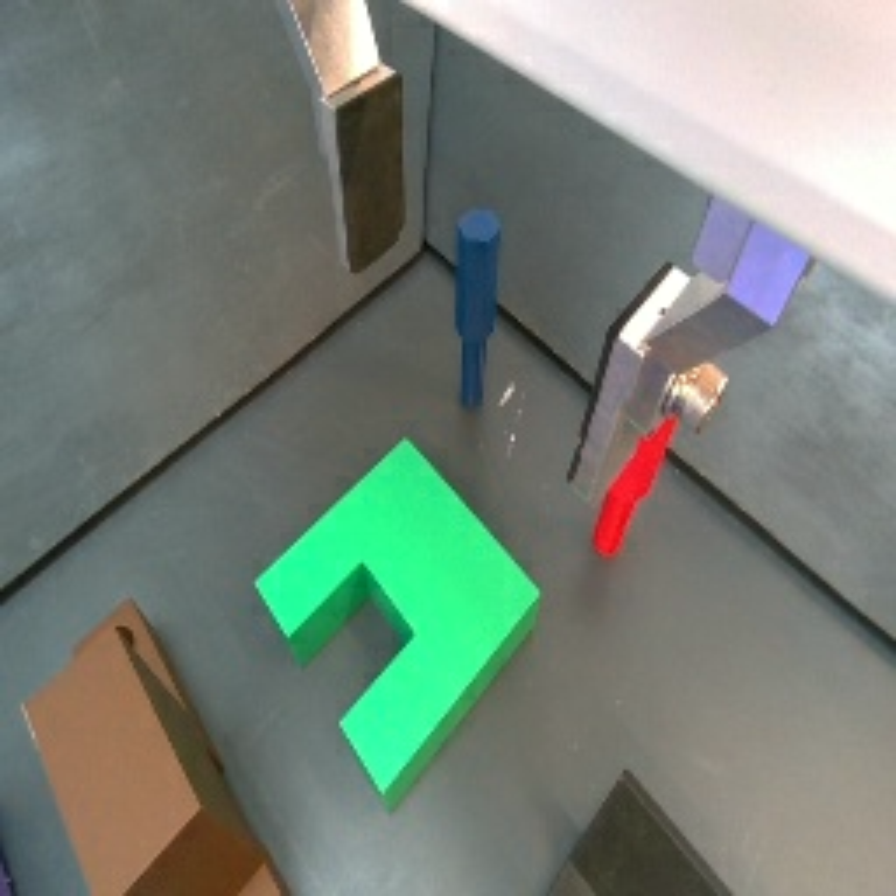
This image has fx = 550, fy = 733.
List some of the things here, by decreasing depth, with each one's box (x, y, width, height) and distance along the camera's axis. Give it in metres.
blue cylindrical peg: [455, 210, 45, 196]; 0.281 m
green U-shaped block: [259, 441, 280, 367]; 0.262 m
red peg: [592, 416, 87, 140]; 0.253 m
brown block: [24, 602, 263, 294]; 0.161 m
purple object: [693, 200, 119, 126]; 0.089 m

